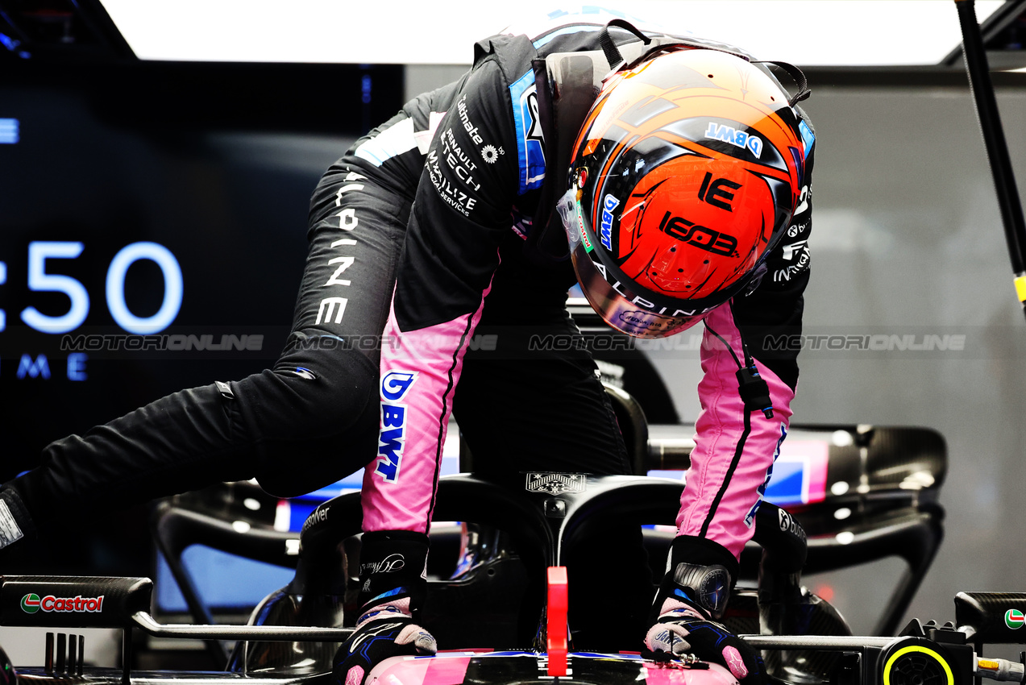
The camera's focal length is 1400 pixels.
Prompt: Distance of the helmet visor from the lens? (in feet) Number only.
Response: 5.0

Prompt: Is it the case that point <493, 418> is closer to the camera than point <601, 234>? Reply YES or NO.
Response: NO

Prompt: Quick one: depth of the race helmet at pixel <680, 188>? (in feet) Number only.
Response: 4.7

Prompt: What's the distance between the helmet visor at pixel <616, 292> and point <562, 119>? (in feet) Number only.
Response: 0.7

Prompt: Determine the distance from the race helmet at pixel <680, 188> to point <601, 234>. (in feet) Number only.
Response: 0.4

